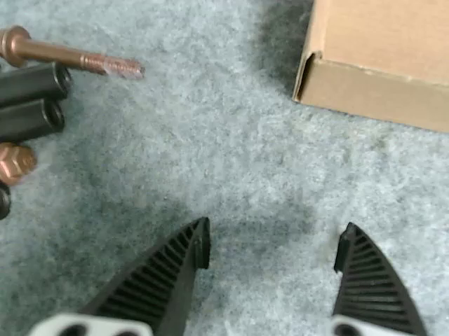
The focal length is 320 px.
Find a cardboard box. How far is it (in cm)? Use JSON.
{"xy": [374, 59], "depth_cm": 15.2}
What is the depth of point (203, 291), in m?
0.133
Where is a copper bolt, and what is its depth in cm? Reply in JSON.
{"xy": [17, 159], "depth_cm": 13.8}
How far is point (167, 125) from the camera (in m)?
0.150
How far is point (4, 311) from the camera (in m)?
0.134
